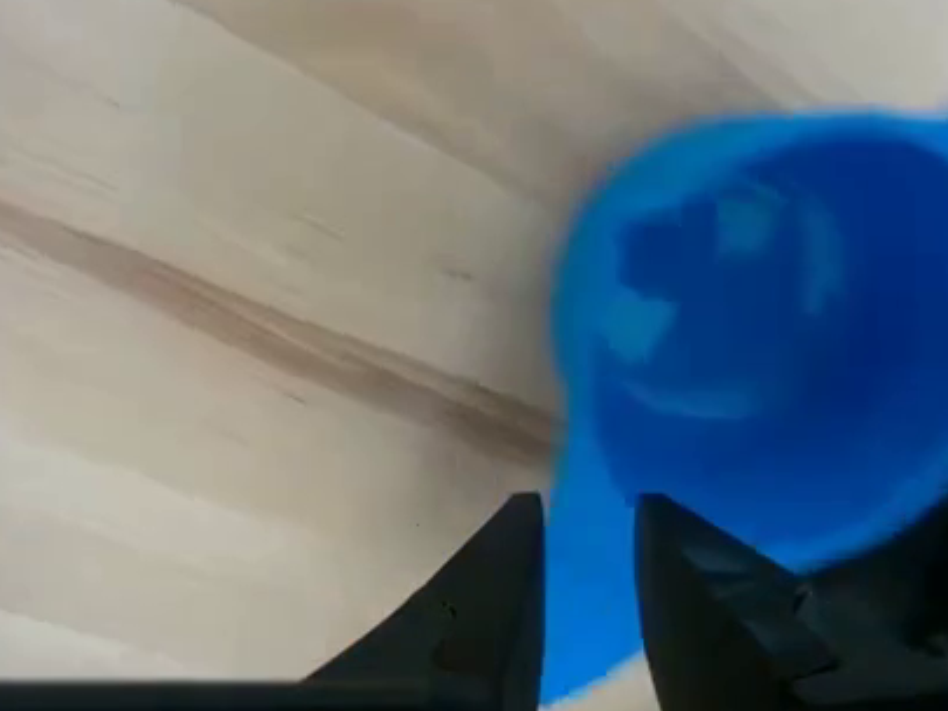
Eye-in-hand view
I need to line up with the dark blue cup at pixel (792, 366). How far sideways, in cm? My estimate is 4.9cm to the right.
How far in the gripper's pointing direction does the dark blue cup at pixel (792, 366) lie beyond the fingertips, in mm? 65mm from the fingertips.
